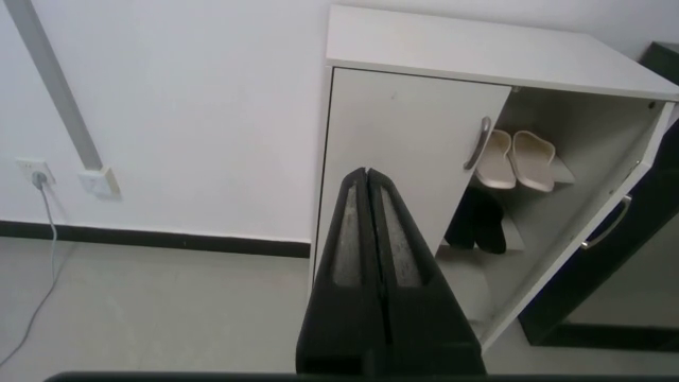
**Question:** Is the point at (521, 118) or is the point at (204, 45) the farther one from the camera?
**Answer:** The point at (521, 118)

**Question:** what is distance of the point at (568, 345) to the camera
[inches]
**Answer:** 37.4 in

**Question:** How much more distant than the point at (201, 30) is the point at (276, 319), in inches?
**Answer:** 10.9 in

**Question:** does the point at (56, 100) sit further than 10 in away from the lens
True or false?
**Answer:** True

**Question:** What's the depth of the point at (668, 319) in this frame, in inches?
**Answer:** 34.9 in

